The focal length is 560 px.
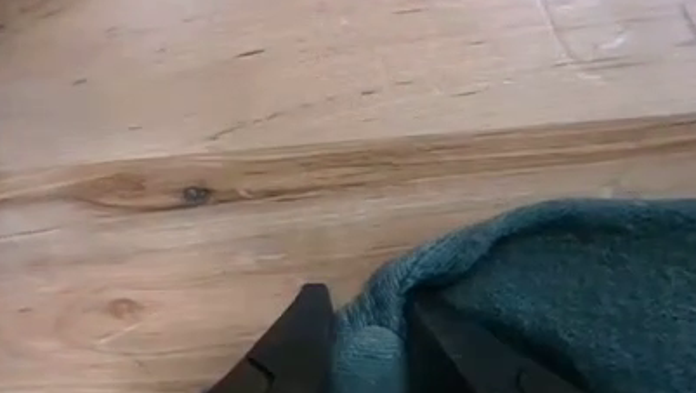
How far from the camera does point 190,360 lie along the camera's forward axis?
95mm

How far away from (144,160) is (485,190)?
0.048 meters

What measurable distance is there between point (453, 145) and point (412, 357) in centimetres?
3.4

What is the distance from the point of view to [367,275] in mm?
87

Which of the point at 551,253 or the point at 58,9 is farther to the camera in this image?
the point at 551,253

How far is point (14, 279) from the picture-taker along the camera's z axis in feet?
0.285

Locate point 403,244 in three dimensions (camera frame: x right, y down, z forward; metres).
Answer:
(0.008, 0.007, 0.085)

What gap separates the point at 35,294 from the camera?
0.088 metres

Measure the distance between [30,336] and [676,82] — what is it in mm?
105

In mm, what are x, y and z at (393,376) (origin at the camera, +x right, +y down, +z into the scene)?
(8, 30, 95)

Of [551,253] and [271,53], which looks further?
[551,253]

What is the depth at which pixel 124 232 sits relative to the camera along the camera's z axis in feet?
0.273

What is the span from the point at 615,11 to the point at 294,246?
5.2 centimetres

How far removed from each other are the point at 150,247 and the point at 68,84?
26 mm

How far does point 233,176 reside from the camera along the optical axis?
0.079 metres

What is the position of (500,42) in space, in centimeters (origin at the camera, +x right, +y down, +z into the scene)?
(1.9, -1.9, 7.1)

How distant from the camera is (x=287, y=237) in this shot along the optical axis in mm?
84

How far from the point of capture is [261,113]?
0.247ft

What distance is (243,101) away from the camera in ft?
0.244

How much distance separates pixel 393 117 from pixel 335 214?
0.017 metres
